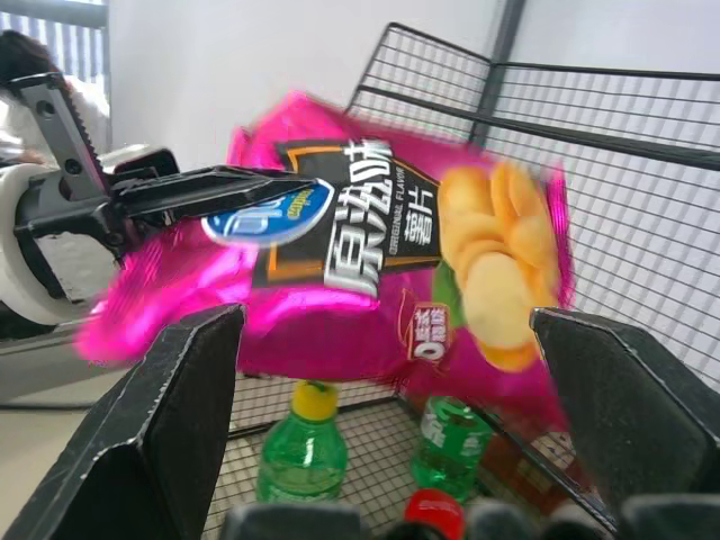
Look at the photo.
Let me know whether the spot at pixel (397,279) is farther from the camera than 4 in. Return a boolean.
True

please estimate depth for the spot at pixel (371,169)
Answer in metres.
Approximately 0.183 m.

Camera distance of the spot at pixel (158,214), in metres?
Approximately 0.169 m.

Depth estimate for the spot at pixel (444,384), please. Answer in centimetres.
Approximately 17.3 cm.

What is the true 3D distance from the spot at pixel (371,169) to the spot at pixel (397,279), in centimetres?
Approximately 4.9 cm.

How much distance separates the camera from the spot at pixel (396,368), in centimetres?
Approximately 16.8 cm.

